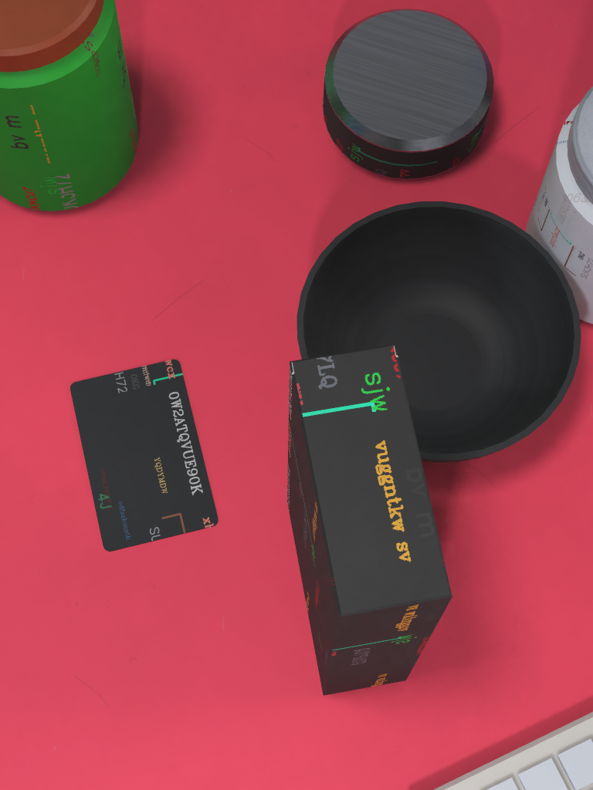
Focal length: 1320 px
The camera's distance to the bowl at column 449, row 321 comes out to 64.2 centimetres.
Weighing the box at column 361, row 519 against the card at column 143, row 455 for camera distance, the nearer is the box.
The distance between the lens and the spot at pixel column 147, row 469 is 61.6 centimetres.
